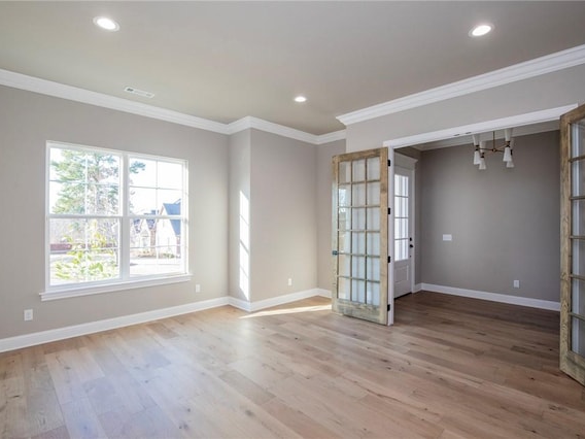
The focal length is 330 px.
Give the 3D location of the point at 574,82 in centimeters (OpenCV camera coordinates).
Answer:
(261, -127, 316)

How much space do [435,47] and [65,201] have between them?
14.2 ft

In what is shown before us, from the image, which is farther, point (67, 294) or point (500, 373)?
point (67, 294)

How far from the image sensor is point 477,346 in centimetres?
370

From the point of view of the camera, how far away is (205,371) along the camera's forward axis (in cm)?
300

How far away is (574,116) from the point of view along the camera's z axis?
2.95 metres

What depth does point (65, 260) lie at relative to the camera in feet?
12.6

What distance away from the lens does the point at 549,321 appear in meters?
4.68

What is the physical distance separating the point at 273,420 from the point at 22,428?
5.59 ft

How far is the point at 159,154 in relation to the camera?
4.59 meters

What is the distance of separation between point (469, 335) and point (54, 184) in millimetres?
5294

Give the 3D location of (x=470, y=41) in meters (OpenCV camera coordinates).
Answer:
(1.55, -1.55, 2.93)

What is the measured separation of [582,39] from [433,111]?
1.39 meters

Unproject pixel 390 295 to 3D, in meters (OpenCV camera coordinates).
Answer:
(1.30, 1.00, 4.40)

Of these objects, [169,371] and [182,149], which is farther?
[182,149]

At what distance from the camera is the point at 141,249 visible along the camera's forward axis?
177 inches

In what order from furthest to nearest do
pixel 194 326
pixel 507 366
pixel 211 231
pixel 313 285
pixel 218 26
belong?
1. pixel 313 285
2. pixel 211 231
3. pixel 194 326
4. pixel 507 366
5. pixel 218 26

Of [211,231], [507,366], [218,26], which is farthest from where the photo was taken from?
[211,231]

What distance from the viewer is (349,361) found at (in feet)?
10.7

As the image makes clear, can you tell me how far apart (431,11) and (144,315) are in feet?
15.2

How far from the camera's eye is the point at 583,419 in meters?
2.36

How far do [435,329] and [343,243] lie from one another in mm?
1634

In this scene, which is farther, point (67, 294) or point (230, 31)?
point (67, 294)
